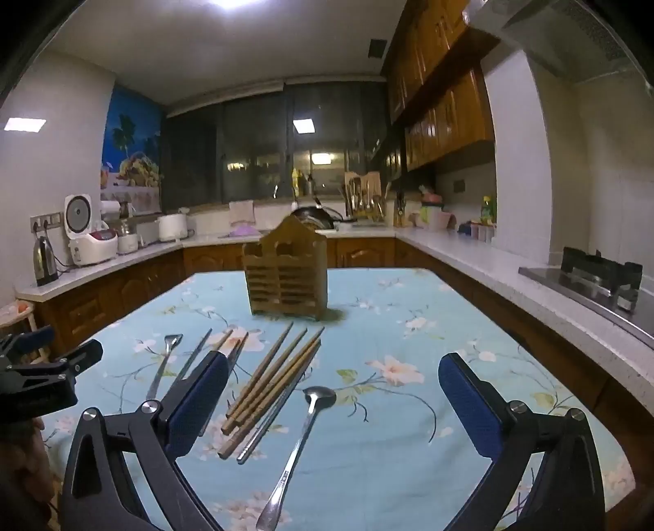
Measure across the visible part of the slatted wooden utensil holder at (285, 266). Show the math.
Real size ≈ 17.0 cm
Edge pixels: (284, 218), (284, 313)
Size in the image = 313 − 218 = 95 px
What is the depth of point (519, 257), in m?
0.659
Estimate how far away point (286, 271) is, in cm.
39.8
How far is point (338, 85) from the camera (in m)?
1.696
